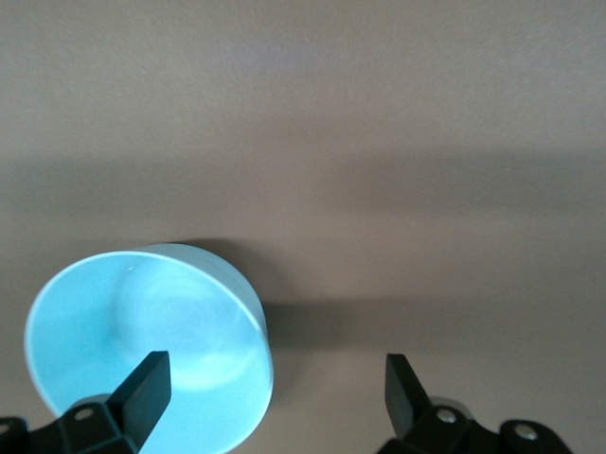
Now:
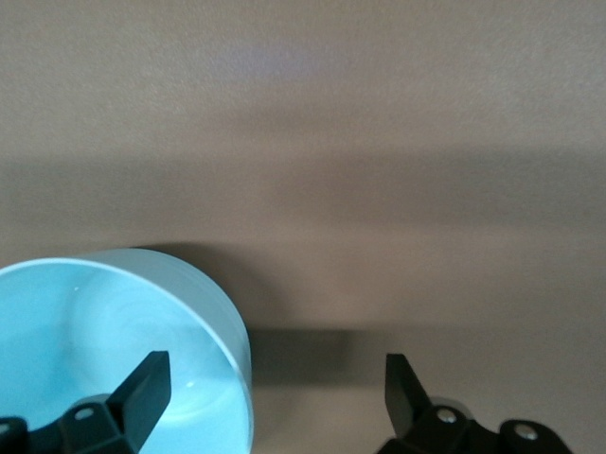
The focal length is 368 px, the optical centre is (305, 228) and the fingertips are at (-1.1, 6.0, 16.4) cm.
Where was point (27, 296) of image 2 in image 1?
[82, 286]
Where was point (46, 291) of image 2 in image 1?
[97, 280]
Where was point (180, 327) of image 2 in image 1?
[208, 308]
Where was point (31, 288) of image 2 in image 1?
[85, 279]
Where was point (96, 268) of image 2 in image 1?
[140, 257]
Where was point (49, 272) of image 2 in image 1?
[100, 265]
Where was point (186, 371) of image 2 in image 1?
[212, 344]
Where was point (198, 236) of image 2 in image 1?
[223, 232]
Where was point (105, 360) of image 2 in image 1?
[144, 336]
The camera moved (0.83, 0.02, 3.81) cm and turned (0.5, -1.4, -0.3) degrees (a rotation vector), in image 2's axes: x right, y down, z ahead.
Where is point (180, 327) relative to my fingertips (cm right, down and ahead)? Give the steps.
In image 1: (208, 308)
Lens distortion: small
With the camera's turn undone = (208, 308) rotated by (-0.5, 1.4, 0.3) degrees = (217, 310)
Disparity in x = 217 - 180 = 37 px
Pixels from centre = 217 - 305 = -88 px
Depth = (focal length · move right - pixels from centre · move ahead) / disparity = (368 · 0.83 - (-88) · 3.81) / 37 = (305.44 - (-335.28)) / 37 = 640.72 / 37 = 17.3 cm
Right of the camera = (x - centre x) · depth / focal length = (180 - 305) · 17.3 / 368 = -5.9 cm
Down from the camera = (y - centre y) · depth / focal length = (327 - 228) · 17.3 / 368 = 4.7 cm
From the fingertips = (right, down, depth) - fingertips = (-5.9, 4.7, 17.3) - (-1.1, 6.0, 16.4) = (-4.8, -1.3, 0.9) cm
Between the fingers? maybe
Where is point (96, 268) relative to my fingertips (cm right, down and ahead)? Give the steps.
In image 1: (140, 257)
Lens distortion: small
With the camera's turn undone = (140, 257) rotated by (-0.5, 1.4, 0.3) degrees = (150, 259)
Disparity in x = 150 - 96 = 54 px
Pixels from centre = 150 - 305 = -155 px
Depth = (focal length · move right - pixels from centre · move ahead) / disparity = (368 · 0.83 - (-155) · 3.81) / 54 = (305.44 - (-590.55)) / 54 = 895.99 / 54 = 16.6 cm
Right of the camera = (x - centre x) · depth / focal length = (96 - 305) · 16.6 / 368 = -9.4 cm
Down from the camera = (y - centre y) · depth / focal length = (268 - 228) · 16.6 / 368 = 1.8 cm
From the fingertips = (right, down, depth) - fingertips = (-9.4, 1.8, 16.6) - (-1.1, 6.0, 16.4) = (-8.3, -4.2, 0.2) cm
Between the fingers? no
